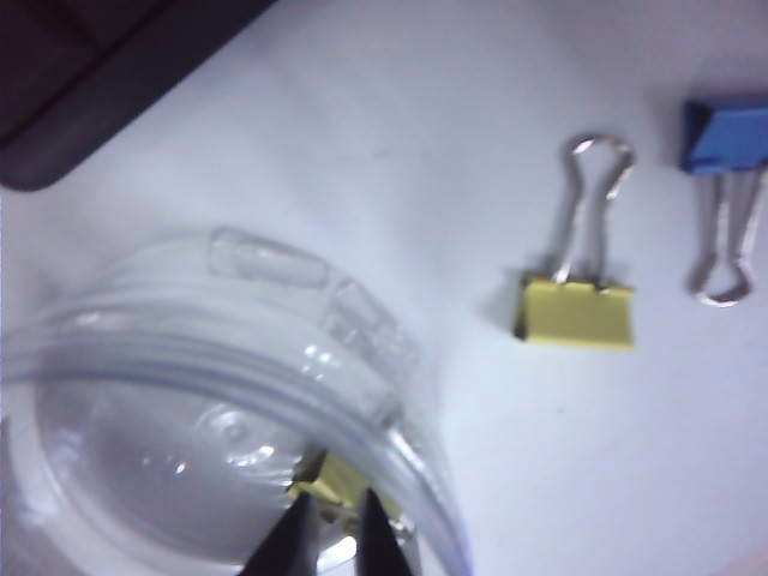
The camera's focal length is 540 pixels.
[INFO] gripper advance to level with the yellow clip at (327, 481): 3.2 cm
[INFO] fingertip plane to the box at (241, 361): 4.1 cm
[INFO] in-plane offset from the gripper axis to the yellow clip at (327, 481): 0.8 cm to the left, 3.0 cm down
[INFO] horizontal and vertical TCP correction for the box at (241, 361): 2.8 cm to the left, 0.1 cm up
